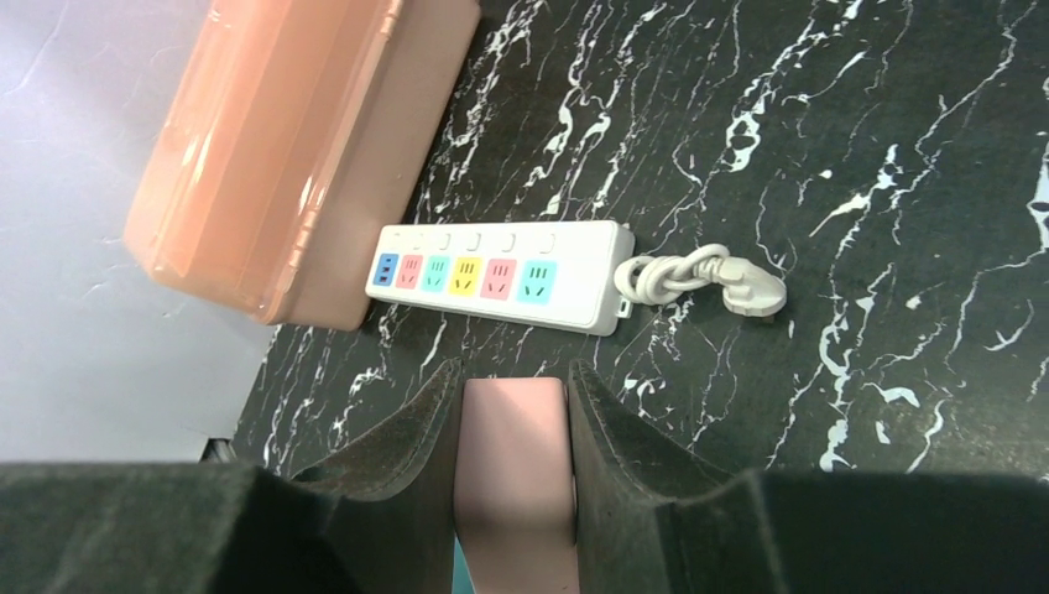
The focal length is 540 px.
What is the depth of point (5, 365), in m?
0.610
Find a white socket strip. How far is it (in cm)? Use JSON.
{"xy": [522, 272], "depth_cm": 41.9}
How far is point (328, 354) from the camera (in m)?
0.645
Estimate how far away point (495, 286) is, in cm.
43.5
